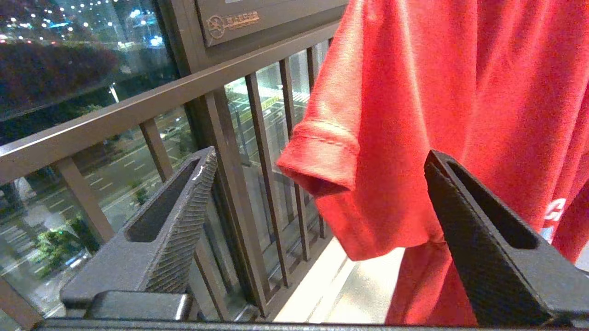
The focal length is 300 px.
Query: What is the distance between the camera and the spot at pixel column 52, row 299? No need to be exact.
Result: ~47 cm
